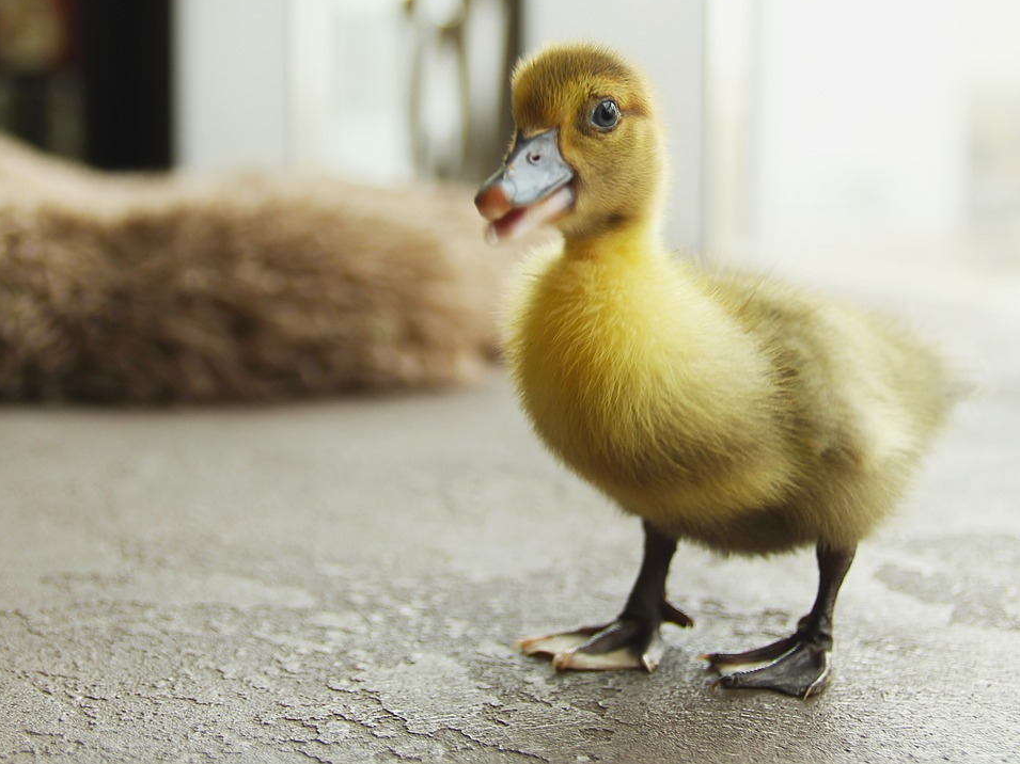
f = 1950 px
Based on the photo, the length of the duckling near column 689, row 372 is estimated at 155 mm.
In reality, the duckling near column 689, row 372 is 74 mm wide.
